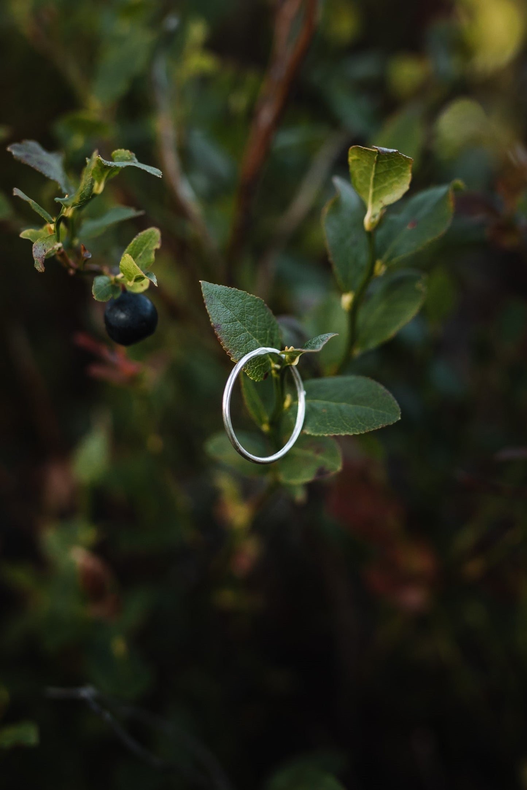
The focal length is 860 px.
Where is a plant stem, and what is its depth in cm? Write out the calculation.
Pixel: (360, 300)
Opposite edges: (341, 371), (372, 232)
Size in pixels = √((372 - 341)² + (371 - 232)²) = 142 px
Actual size ≈ 2.6 cm
Distance = focal length × actual size / size in pixels = 860 × 2.6 / 142 = 15.7 cm
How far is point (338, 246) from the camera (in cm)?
16.1
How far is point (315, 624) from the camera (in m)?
0.315
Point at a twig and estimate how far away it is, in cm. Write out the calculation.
Pixel: (173, 158)
Opposite edges: (155, 58), (216, 261)
Size in pixels = √((216 - 155)² + (261 - 58)²) = 212 px
Actual size ≈ 5.6 cm
Distance = focal length × actual size / size in pixels = 860 × 5.6 / 212 = 22.7 cm
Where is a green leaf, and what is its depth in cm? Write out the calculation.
Pixel: (346, 236)
Opposite edges: (341, 179), (351, 291)
Size in pixels = √((351 - 341)² + (291 - 179)²) = 112 px
Actual size ≈ 2.1 cm
Distance = focal length × actual size / size in pixels = 860 × 2.1 / 112 = 16.1 cm
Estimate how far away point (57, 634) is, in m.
0.229
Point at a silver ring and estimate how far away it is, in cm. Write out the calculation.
Pixel: (228, 408)
Opposite edges: (255, 348), (267, 463)
Size in pixels = √((267 - 255)² + (463 - 348)²) = 116 px
Actual size ≈ 1.8 cm
Distance = focal length × actual size / size in pixels = 860 × 1.8 / 116 = 13.3 cm
